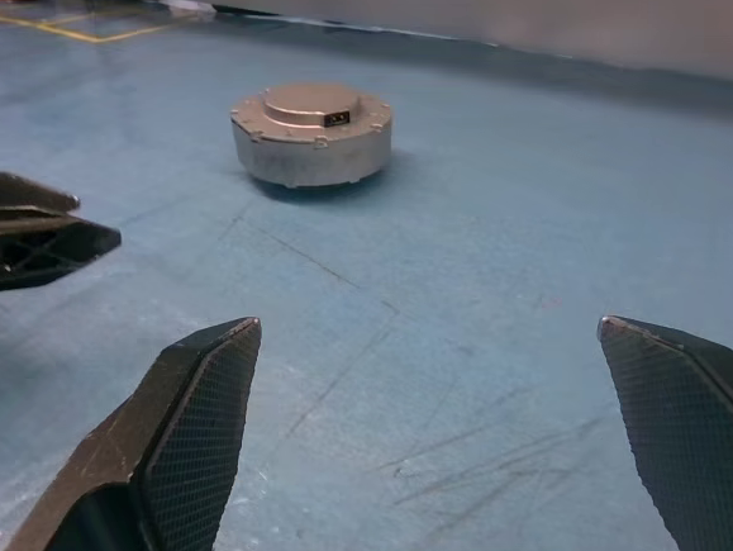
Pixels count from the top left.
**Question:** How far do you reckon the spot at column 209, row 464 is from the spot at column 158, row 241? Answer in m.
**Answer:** 0.225 meters

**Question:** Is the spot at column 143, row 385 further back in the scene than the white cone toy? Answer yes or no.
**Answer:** no white cone toy visible

